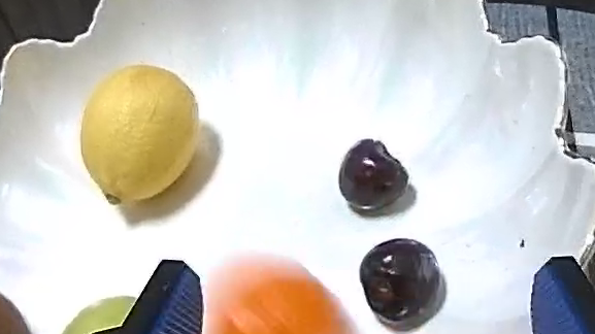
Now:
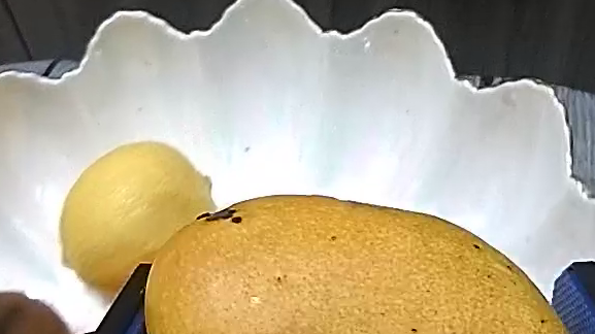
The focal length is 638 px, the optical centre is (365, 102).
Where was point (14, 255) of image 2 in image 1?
[39, 187]
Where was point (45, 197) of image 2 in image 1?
[64, 132]
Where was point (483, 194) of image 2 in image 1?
[425, 69]
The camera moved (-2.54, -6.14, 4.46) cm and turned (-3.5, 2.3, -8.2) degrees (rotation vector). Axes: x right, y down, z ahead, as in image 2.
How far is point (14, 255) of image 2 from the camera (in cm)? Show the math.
Match in image 1: (39, 187)
Lens distortion: too large to triangulate
Depth ≈ 23.1 cm
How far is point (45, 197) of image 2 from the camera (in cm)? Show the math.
Match in image 1: (64, 132)
Lens distortion: too large to triangulate
Depth ≈ 24.3 cm
